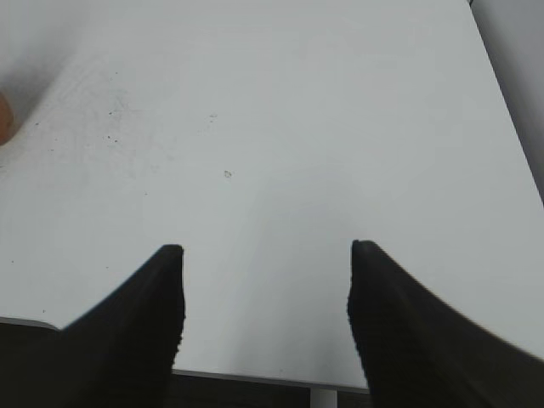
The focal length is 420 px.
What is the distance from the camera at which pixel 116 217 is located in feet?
1.234

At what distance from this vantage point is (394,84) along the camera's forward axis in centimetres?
50.8

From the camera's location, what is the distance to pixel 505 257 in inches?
14.80

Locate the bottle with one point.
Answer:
[4, 119]

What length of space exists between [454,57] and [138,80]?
0.398 m

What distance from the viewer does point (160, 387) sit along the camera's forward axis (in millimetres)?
95

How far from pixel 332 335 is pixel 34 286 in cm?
23.9

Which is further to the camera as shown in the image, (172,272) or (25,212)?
(25,212)

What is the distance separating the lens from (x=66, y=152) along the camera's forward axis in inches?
16.40

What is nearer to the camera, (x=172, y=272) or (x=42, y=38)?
(x=172, y=272)

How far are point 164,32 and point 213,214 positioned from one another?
0.289 meters

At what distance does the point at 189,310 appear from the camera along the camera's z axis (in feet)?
1.083

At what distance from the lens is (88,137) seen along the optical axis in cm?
43.0

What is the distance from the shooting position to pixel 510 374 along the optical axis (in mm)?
62

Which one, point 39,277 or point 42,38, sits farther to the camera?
point 42,38

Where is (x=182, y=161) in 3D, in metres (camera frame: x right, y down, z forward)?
(-0.092, -0.027, 0.418)

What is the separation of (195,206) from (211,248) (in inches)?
1.83

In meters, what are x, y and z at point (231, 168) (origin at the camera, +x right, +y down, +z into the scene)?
(-0.042, -0.020, 0.417)
